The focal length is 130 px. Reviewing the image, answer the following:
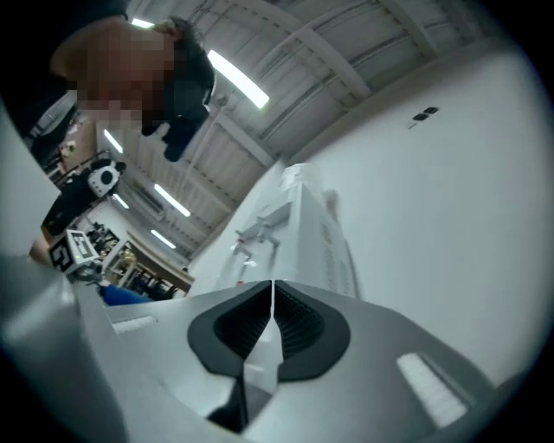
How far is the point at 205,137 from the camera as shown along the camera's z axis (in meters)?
2.143

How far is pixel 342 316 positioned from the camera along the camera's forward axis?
5.4cm

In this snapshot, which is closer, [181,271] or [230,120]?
[181,271]

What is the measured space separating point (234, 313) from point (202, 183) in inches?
127.35

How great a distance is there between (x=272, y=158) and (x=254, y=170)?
0.633 m

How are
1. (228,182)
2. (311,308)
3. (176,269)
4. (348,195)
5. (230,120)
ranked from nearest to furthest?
(311,308), (348,195), (176,269), (230,120), (228,182)

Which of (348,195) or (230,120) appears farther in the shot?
(230,120)

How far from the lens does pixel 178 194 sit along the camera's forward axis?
3.195 metres

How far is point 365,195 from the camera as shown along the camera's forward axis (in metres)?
0.528

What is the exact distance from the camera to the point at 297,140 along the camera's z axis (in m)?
2.051

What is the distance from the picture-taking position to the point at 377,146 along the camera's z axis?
0.671m

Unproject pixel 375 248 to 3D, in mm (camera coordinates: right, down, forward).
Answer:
(318, 98, 356)

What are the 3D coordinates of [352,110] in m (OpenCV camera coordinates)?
(1.104, -1.534, 1.408)

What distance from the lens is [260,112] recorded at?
6.036 ft

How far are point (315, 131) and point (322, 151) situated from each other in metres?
0.807

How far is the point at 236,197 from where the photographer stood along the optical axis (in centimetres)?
306.7

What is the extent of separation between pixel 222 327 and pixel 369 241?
18.92 inches

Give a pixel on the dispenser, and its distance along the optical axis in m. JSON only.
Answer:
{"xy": [293, 234], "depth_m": 0.239}
